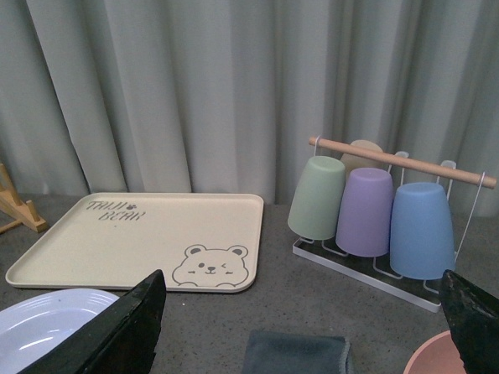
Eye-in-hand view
To point right at the plate seen at (x=36, y=324), I need to shift 11.5 inches left and 10.3 inches down.
Right now, the grey cloth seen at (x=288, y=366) is 12.0 inches from the gripper tips.
